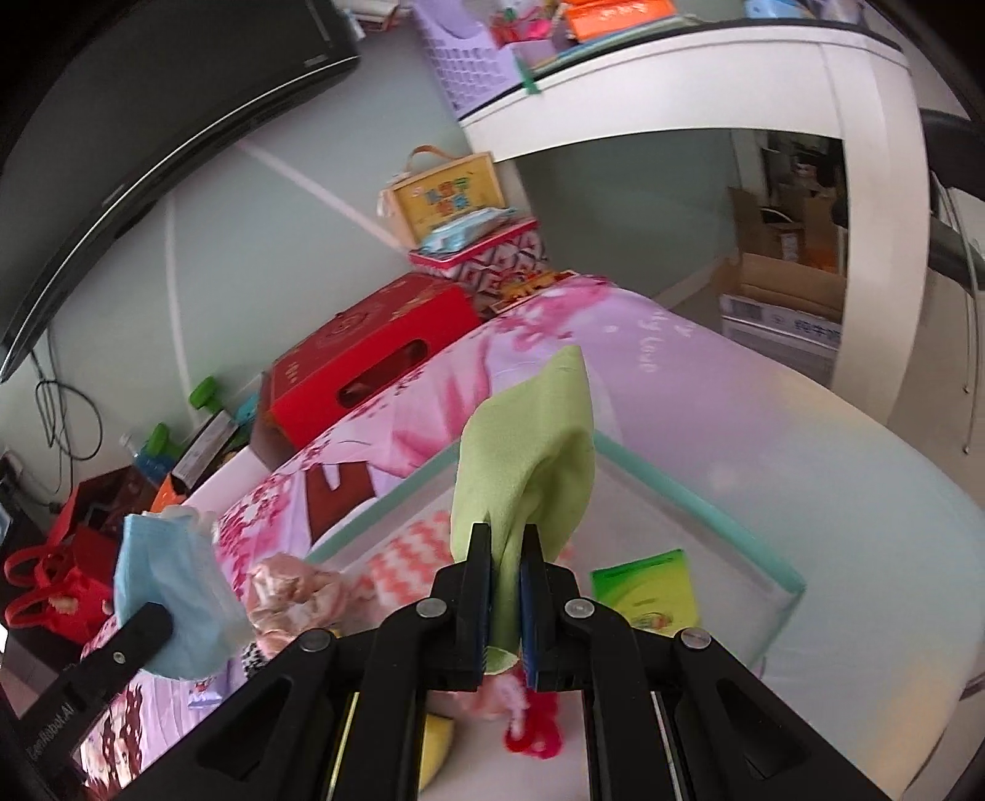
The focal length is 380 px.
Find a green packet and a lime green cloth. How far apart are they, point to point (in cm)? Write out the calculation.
Green packet: pixel (647, 591), depth ≈ 15.4 cm
Lime green cloth: pixel (529, 456), depth ≈ 11.2 cm
Offset in the image plane ≈ 8.8 cm
Depth offset = 15.4 − 11.2 = 4.2 cm
Distance = √(offset in the image plane² + depth offset²) = √(8.8² + 4.2²) = 9.8 cm
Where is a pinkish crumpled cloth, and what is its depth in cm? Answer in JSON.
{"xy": [295, 591], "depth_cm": 19.1}
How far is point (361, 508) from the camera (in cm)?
31.4
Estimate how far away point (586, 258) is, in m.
0.91
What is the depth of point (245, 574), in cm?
30.5
